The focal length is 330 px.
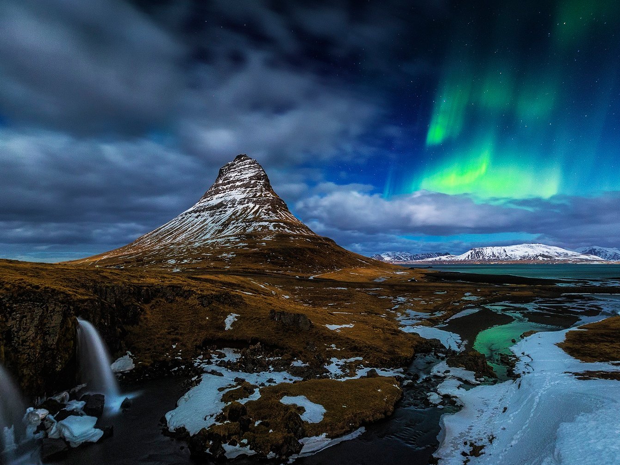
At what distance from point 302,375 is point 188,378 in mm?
10597

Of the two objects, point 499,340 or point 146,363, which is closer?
point 146,363

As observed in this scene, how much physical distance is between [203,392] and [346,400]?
11660mm

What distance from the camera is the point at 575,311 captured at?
68.2m

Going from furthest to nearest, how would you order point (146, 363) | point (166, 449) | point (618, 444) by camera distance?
point (146, 363) > point (166, 449) > point (618, 444)

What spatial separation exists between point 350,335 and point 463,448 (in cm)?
2392

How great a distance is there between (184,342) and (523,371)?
119ft

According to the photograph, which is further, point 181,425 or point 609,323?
point 609,323

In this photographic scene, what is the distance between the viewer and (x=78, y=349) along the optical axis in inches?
1246

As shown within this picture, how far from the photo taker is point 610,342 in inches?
1515

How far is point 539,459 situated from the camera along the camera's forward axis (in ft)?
54.1

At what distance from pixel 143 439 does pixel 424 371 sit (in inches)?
1027

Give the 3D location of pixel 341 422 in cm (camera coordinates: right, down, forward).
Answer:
(249, 1370, 2398)

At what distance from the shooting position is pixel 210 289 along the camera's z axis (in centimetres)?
5151

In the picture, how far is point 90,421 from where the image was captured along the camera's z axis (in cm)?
2547

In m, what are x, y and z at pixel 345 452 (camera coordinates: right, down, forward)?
(2.48, 14.13, 21.33)

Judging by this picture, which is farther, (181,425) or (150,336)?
(150,336)

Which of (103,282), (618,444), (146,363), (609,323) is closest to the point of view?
(618,444)

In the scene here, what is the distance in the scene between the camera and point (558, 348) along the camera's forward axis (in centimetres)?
3794

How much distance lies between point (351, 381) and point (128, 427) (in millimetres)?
17103

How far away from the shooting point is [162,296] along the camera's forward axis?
46.2 m

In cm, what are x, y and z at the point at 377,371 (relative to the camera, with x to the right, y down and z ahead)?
(734, 1464, 3424)

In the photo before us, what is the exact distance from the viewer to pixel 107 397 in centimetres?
2997
